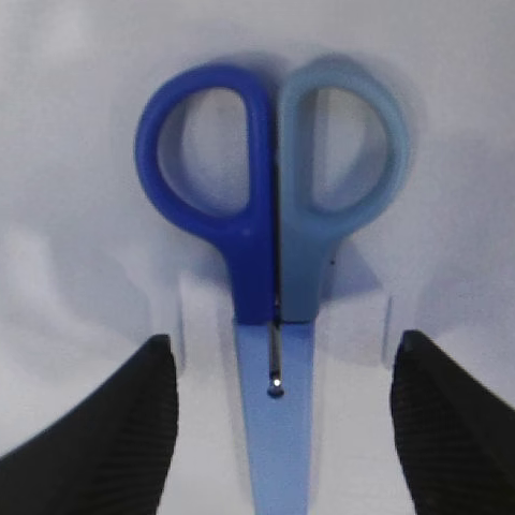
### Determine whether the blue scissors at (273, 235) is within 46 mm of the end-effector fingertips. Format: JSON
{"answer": true}

